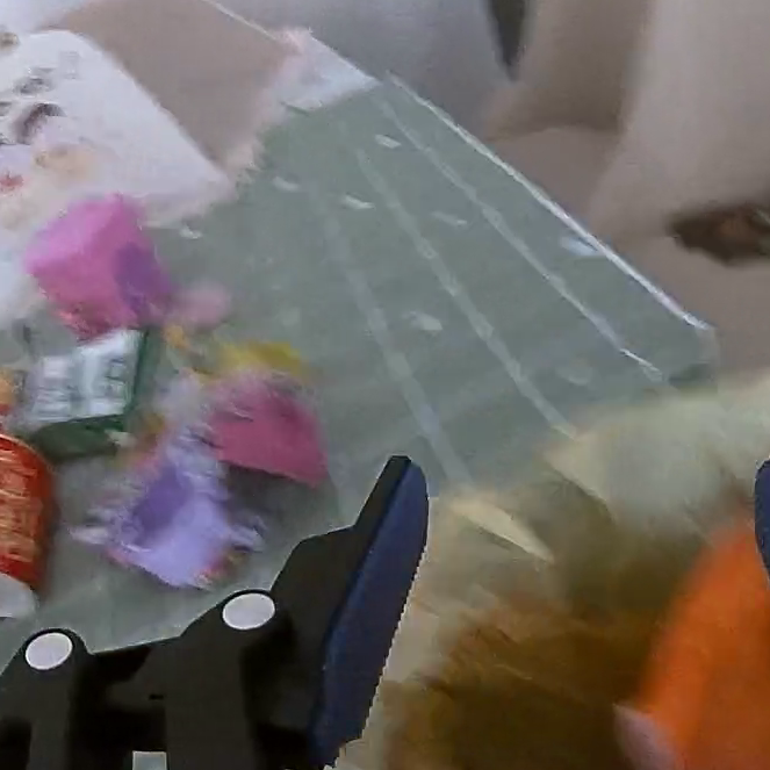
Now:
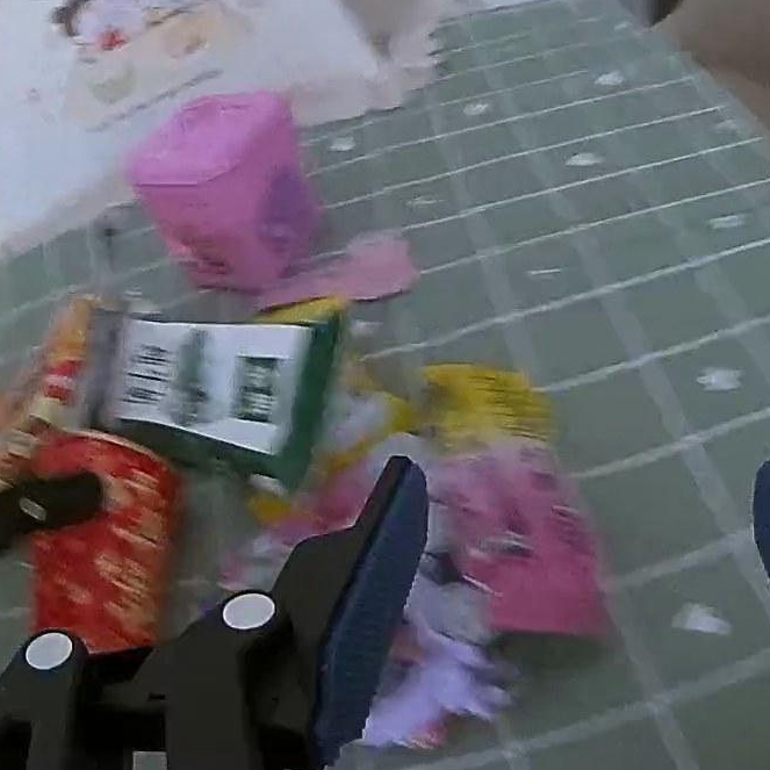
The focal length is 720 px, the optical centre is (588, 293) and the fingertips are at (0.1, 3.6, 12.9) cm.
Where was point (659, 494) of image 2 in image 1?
[376, 402]
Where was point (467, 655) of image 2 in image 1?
[208, 487]
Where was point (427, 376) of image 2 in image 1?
[223, 350]
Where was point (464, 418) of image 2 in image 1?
[236, 366]
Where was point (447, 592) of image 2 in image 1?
[195, 451]
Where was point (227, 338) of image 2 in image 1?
[92, 352]
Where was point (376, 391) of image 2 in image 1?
[192, 371]
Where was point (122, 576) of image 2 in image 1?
out of view
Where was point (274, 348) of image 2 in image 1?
[124, 350]
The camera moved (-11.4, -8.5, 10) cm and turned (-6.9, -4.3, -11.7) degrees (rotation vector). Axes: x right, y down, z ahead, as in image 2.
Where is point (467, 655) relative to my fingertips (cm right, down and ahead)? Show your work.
Match in image 1: (208, 487)
Lens distortion: large, but it mostly cancels out here
With the camera's turn undone = (208, 487) rotated by (6.9, 4.3, 11.7) degrees = (260, 321)
Disparity in y = 321 - 655 = -334 px
Pixels from centre = 321 - 293 = 28 px
Depth = (focal length * move down - pixels from centre * move ahead) / disparity = (720 * (-8.5) - 28 * 10) / (-334) = (-6120 - 280) / (-334) = -6400 / (-334) = 19.2 cm
Right of the camera ≈ -3.6 cm
Down from the camera ≈ 10.7 cm
From the fingertips = (right, down, depth) - fingertips = (-3.6, 10.7, 19.2) - (0.1, 3.6, 12.9) = (-3.7, 7.1, 6.3) cm
Between the fingers? no
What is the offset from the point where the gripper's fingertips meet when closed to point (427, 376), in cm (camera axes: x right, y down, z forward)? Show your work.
Match in image 1: (223, 350)
Lens distortion: large, but it mostly cancels out here
With the camera's turn undone = (223, 350) rotated by (6.9, 4.3, 11.7) degrees = (292, 196)
Disparity in y = 196 - 376 = -180 px
Pixels from centre = 196 - 293 = -97 px
Depth = (focal length * move down - pixels from centre * move ahead) / disparity = (720 * (-8.5) - (-97) * 10) / (-180) = (-6120 - (-970)) / (-180) = -5150 / (-180) = 28.6 cm
Right of the camera = (x - centre x) * depth / focal length = (427 - 588) * 28.6 / 720 = -6.4 cm
Down from the camera = (y - centre y) * depth / focal length = (376 - 293) * 28.6 / 720 = 3.3 cm
From the fingertips = (right, down, depth) - fingertips = (-6.4, 3.3, 28.6) - (0.1, 3.6, 12.9) = (-6.5, -0.3, 15.7) cm
Between the fingers? no
